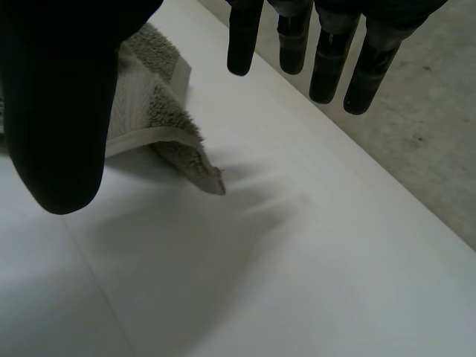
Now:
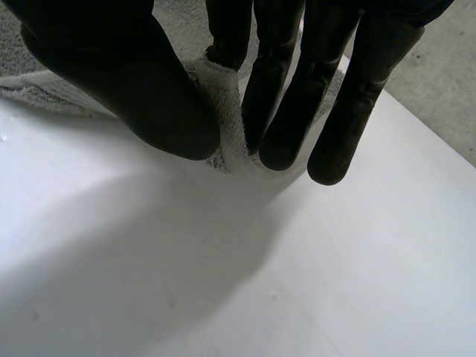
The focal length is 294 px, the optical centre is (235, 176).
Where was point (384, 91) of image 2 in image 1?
[385, 170]
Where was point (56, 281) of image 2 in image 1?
out of view
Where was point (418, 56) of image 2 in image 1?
[420, 138]
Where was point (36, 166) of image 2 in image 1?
out of view
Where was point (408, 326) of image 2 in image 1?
out of view
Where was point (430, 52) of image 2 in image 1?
[432, 135]
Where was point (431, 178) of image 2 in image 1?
[450, 286]
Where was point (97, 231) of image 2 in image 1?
out of view
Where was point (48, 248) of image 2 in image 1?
out of view
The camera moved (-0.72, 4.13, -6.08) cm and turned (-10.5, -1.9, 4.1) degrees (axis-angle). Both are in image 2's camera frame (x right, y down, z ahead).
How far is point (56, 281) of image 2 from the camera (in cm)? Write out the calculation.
In image 1: out of view, so can't triangulate
Depth by eye ≈ 11.8 cm
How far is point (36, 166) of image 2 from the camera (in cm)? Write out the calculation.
In image 1: out of view, so can't triangulate
Depth by eye ≈ 14.4 cm
